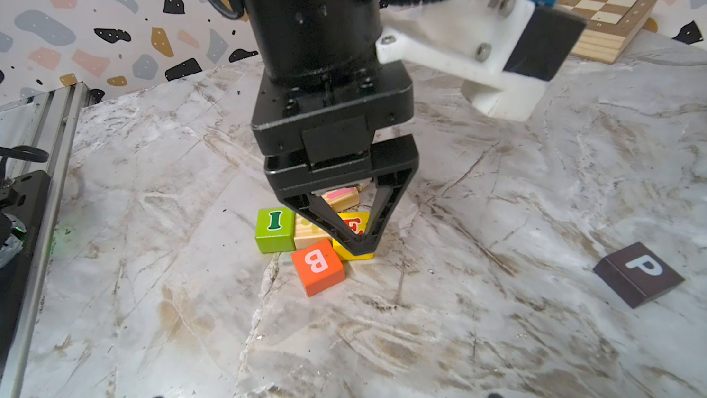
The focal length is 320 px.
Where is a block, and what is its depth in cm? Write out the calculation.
Position in the image: (319, 266)
Endpoints: (309, 245), (328, 287)
Span in the image = sqrt((328 - 309)^2 + (287 - 245)^2) = 46 px
Physical span ≈ 3.1 cm
Distance = focal length * physical span / span in the image = 320 * 3.1 / 46 = 21.6 cm
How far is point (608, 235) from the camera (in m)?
0.23
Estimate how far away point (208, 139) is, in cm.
35.7
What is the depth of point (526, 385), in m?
0.18
